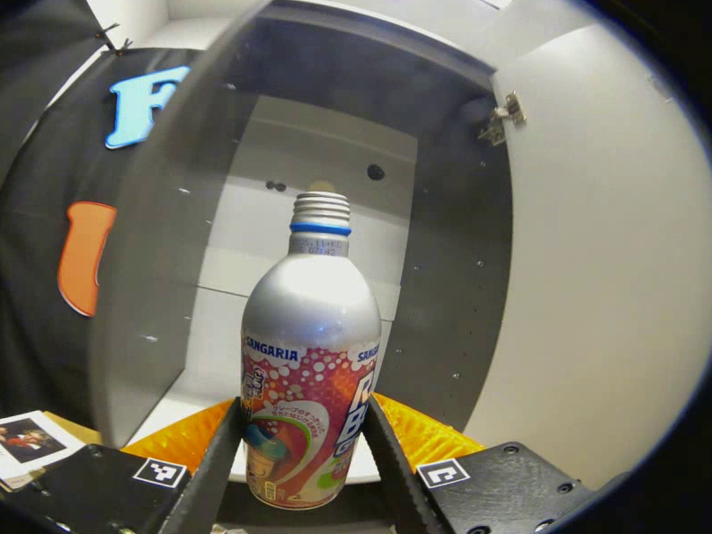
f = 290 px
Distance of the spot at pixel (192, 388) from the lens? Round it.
33 centimetres
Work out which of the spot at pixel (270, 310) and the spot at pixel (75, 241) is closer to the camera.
the spot at pixel (270, 310)
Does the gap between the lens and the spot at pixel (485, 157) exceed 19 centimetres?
yes
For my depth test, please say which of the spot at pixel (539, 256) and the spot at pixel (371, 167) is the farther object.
the spot at pixel (371, 167)
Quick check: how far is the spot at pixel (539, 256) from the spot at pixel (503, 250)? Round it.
5 centimetres
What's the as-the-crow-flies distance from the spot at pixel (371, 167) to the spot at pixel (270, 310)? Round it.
47 centimetres
